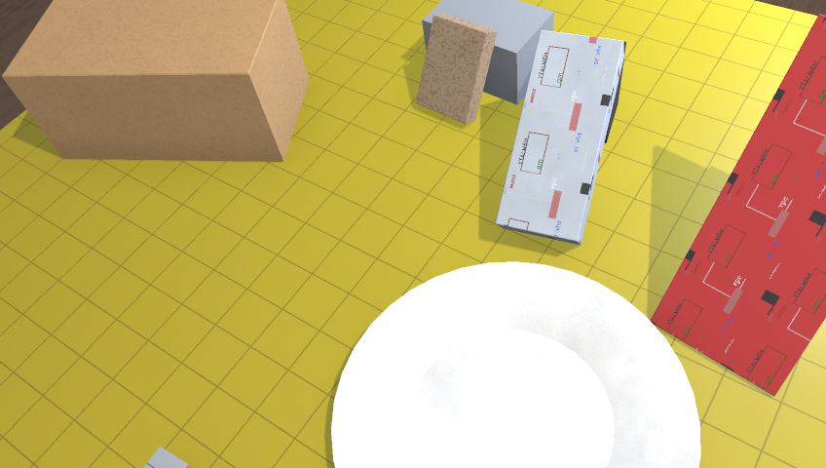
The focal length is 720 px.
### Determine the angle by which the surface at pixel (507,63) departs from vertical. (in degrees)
0°

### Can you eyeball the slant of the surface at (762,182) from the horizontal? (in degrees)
48°

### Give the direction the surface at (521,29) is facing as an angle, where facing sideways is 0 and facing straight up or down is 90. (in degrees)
90°

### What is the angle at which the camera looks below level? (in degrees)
53°

